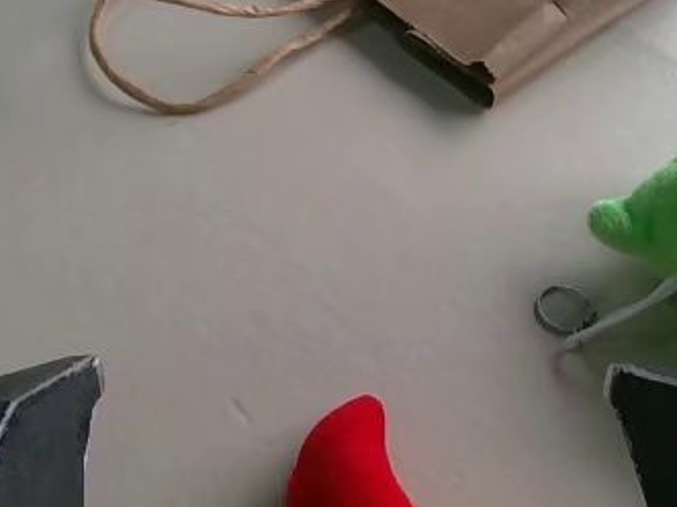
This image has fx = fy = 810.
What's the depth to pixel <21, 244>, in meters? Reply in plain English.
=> Pixel <21, 244> lies at roughly 0.253 m from the camera.
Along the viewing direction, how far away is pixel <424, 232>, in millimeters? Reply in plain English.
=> From the viewpoint of this photo, pixel <424, 232> is 263 mm away.
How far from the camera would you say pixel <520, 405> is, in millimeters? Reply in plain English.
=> The camera sees pixel <520, 405> at a depth of 228 mm.
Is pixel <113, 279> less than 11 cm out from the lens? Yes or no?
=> No
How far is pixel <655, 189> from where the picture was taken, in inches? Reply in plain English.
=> From the viewpoint of this photo, pixel <655, 189> is 8.9 in away.
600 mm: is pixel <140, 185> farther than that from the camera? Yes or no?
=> No
